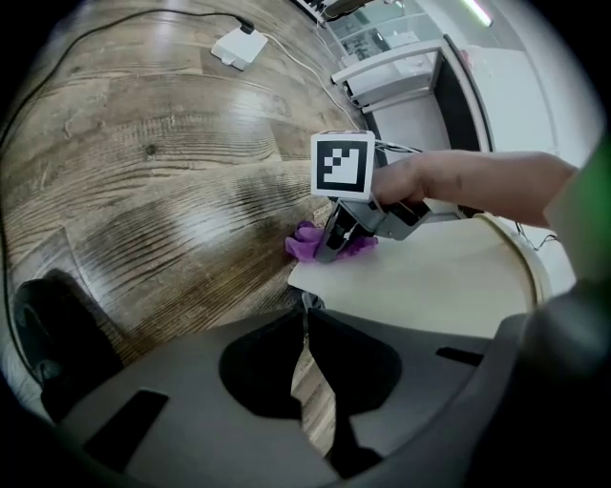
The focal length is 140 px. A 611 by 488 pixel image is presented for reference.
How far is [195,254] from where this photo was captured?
158 mm

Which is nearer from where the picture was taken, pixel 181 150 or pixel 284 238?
pixel 181 150

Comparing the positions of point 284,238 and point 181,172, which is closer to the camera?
point 181,172

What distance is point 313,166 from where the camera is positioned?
146mm

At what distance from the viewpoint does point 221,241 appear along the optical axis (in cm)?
18.6

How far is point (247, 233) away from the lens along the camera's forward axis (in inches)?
8.60

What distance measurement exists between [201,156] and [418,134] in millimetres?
1640

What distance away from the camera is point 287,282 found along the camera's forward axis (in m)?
0.277

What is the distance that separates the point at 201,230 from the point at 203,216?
18 millimetres

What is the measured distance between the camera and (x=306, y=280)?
252 mm

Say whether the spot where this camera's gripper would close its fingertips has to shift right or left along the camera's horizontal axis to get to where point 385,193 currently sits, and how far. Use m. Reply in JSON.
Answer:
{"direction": "right", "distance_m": 0.080}

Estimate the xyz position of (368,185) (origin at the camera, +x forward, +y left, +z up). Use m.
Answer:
(0.133, -0.064, 0.053)

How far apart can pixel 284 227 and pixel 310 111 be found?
40.4 centimetres

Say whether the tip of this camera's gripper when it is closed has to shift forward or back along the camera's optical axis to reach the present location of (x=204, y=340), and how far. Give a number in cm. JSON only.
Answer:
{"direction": "back", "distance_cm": 5.9}

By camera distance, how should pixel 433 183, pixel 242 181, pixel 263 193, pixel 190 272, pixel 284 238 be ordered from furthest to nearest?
pixel 284 238, pixel 263 193, pixel 242 181, pixel 190 272, pixel 433 183

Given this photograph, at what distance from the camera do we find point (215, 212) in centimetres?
18.1

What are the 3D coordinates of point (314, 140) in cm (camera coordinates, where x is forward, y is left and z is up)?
(13.4, -1.0, 10.2)

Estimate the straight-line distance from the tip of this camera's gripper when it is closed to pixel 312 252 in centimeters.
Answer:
14.3

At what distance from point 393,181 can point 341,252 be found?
135mm

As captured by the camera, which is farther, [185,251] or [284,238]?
[284,238]

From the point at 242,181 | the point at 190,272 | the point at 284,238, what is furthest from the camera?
the point at 284,238

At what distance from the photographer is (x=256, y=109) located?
0.228 m

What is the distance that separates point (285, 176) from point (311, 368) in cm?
49.1

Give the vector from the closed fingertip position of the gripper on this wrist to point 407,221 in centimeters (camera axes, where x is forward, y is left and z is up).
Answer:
(4.8, -11.9, 7.4)

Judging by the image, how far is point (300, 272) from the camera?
0.276m

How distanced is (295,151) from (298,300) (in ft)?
1.123

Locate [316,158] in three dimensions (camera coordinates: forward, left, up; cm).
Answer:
(14.1, -1.2, 8.4)
